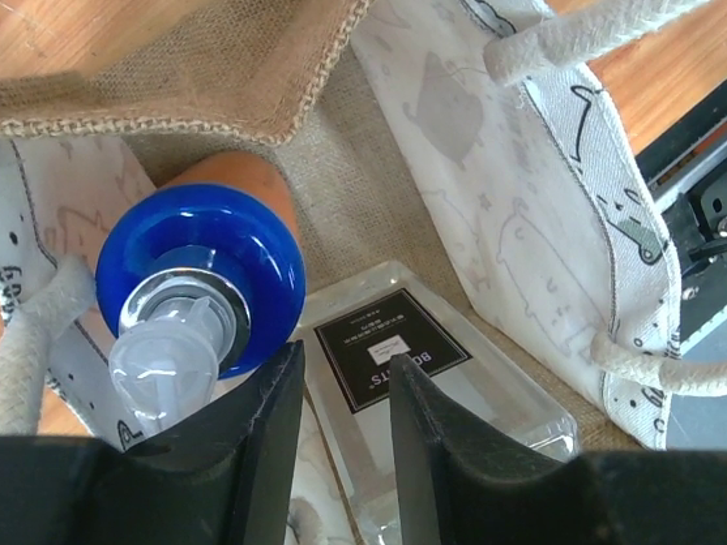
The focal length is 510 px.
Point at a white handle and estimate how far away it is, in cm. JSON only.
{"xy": [646, 3], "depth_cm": 8.7}
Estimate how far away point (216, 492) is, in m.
0.055
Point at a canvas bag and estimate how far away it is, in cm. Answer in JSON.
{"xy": [508, 129], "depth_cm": 17.3}
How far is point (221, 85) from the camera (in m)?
0.231
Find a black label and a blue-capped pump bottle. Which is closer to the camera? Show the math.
Black label: at (359, 340), depth ≈ 23.3 cm
Blue-capped pump bottle: at (200, 277), depth ≈ 13.2 cm
Depths: 13.2 < 23.3
Closer: blue-capped pump bottle
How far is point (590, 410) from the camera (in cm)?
20.9
